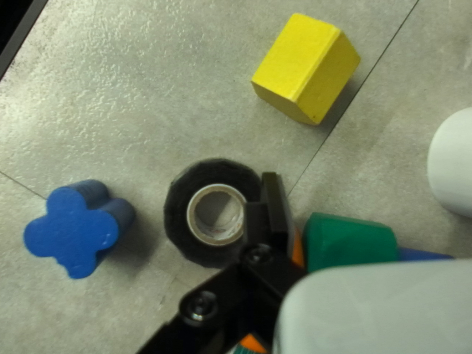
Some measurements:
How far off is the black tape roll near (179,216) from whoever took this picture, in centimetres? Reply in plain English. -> Measured from the camera, the black tape roll near (179,216) is 19.0 cm away.
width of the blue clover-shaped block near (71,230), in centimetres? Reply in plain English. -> For the blue clover-shaped block near (71,230), the width is 3.6 cm.
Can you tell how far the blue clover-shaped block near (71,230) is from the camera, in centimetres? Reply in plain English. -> The distance from the camera to the blue clover-shaped block near (71,230) is 17.7 cm.
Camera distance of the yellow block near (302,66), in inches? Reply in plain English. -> The distance from the camera to the yellow block near (302,66) is 7.1 in.
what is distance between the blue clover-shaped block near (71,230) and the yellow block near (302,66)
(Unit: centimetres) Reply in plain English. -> Taking depth into account, the blue clover-shaped block near (71,230) and the yellow block near (302,66) are 13.2 cm apart.
